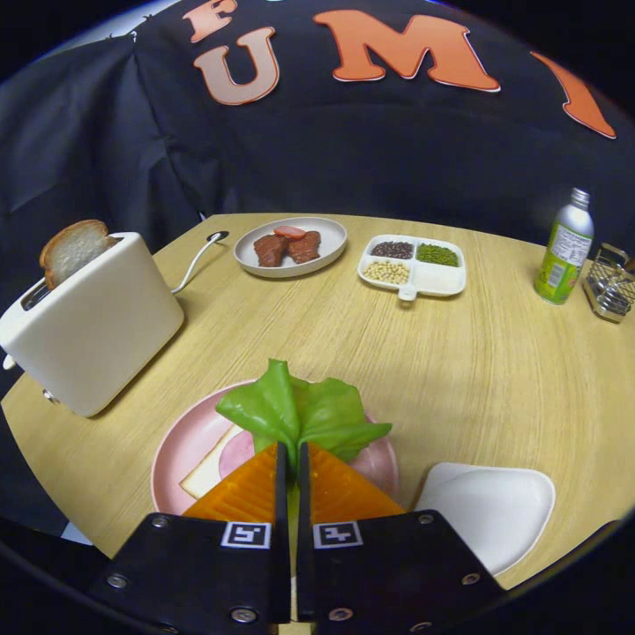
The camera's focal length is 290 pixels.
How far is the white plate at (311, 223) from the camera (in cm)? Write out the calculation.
Actual span: about 20.8 cm
Edges: (233, 252), (346, 242)
Apparent span = sqrt((346 - 233)^2 + (252 - 242)^2) = 113 px
Depth = focal length * actual span / apparent span = 290 * 20.8 / 113 = 53.4 cm
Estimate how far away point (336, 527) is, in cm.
6.3
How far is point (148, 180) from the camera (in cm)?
79.7
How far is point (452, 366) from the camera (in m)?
0.267
